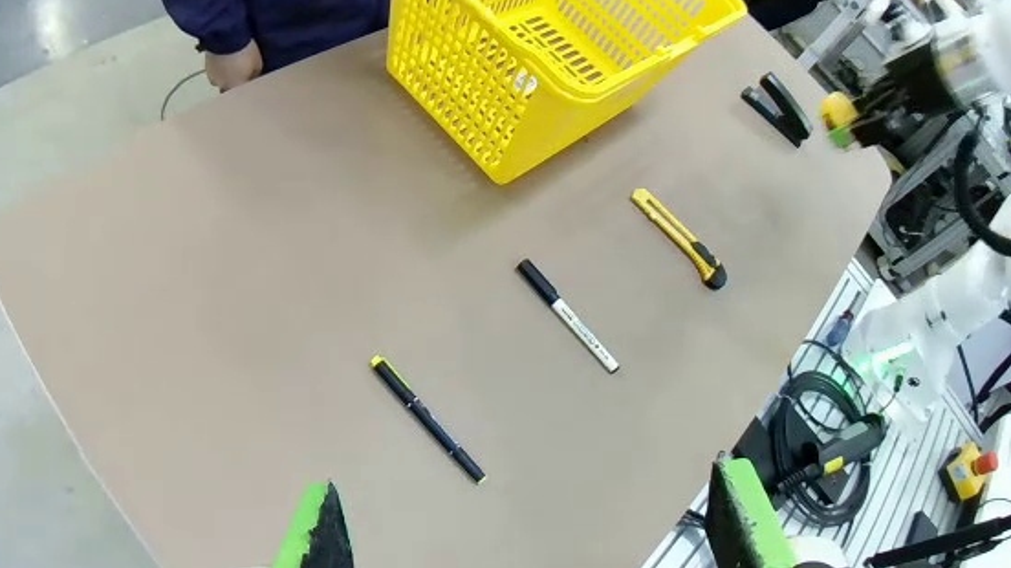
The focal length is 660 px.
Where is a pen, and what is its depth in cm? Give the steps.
Pixel: (427, 420)
Endpoints: (373, 357), (480, 480)
Size in the image = √((480 - 373)² + (480 - 357)²) = 163 px
True size ≈ 13.3 cm
Depth = focal length × true size / size in the image = 660 × 13.3 / 163 = 53.9 cm
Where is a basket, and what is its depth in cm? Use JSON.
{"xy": [559, 2], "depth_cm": 81.7}
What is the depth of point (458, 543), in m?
0.50
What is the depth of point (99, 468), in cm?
42.6
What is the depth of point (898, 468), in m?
0.89
